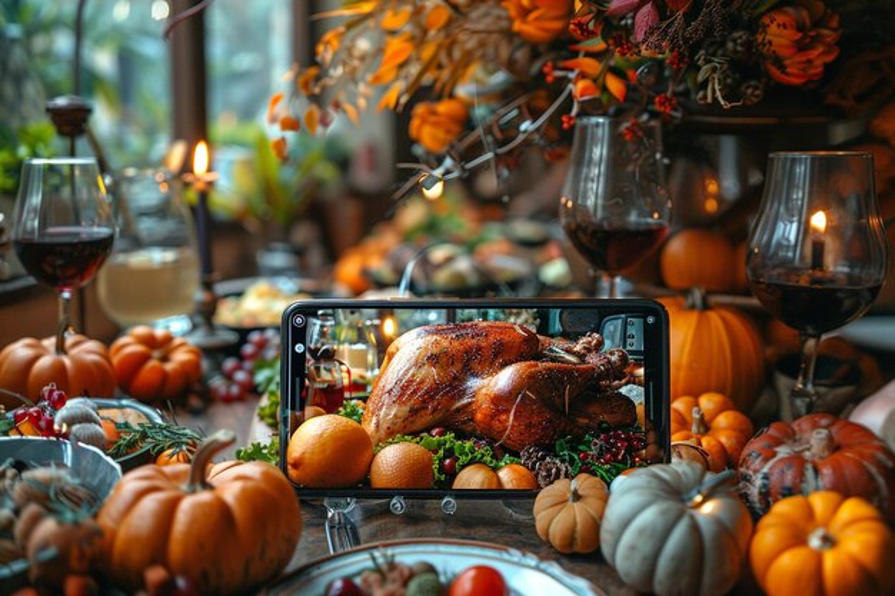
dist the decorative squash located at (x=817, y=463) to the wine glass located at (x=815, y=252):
0.157 meters
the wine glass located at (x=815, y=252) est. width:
0.076 meters
